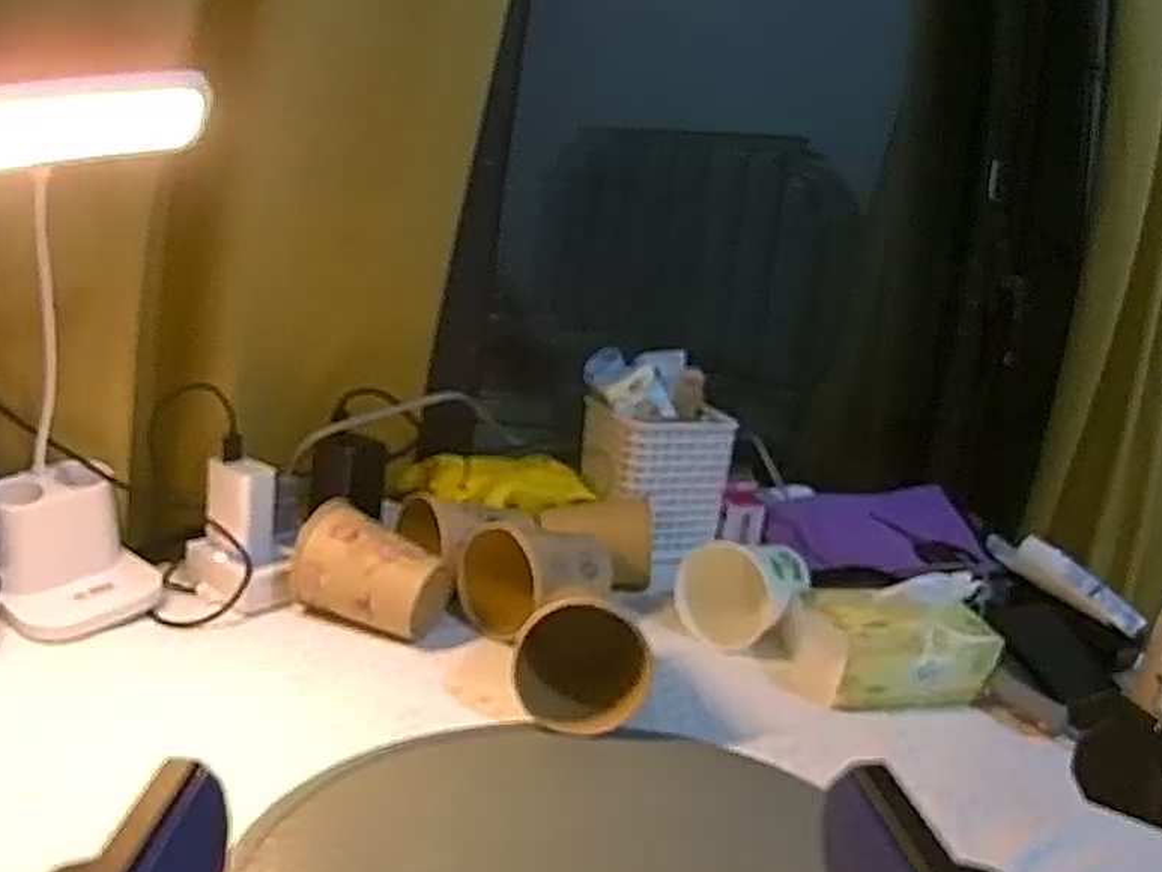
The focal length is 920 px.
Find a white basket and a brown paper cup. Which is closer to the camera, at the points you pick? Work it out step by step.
White basket: at (677, 465), depth ~ 70.0 cm
Brown paper cup: at (360, 573), depth ~ 54.1 cm
Compare the depths: 54.1 < 70.0
Answer: brown paper cup
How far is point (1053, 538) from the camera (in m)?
1.133
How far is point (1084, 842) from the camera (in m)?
0.403
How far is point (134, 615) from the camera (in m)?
0.531
